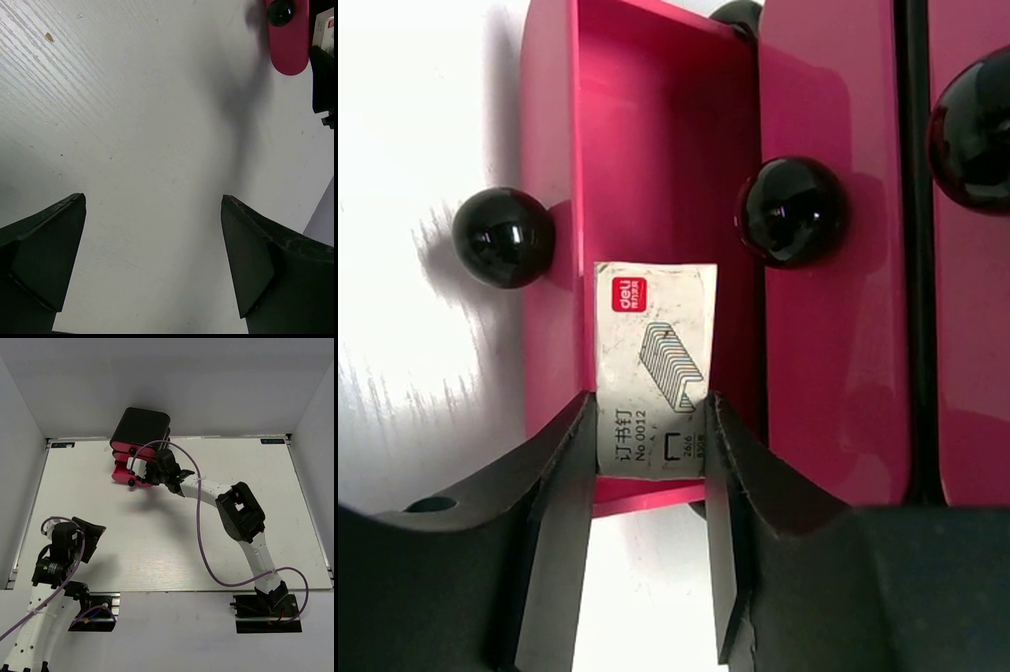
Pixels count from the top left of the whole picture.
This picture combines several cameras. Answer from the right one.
The picture puts the open drawer at (x=504, y=235) at a depth of 15 centimeters.
The width of the small white box at (x=655, y=350) is 3 centimeters.
The pulled-out pink-red drawer at (x=549, y=210) sits 17 centimeters from the camera.
From one end to the other, the small white box at (x=655, y=350) is roughly 5 centimeters.
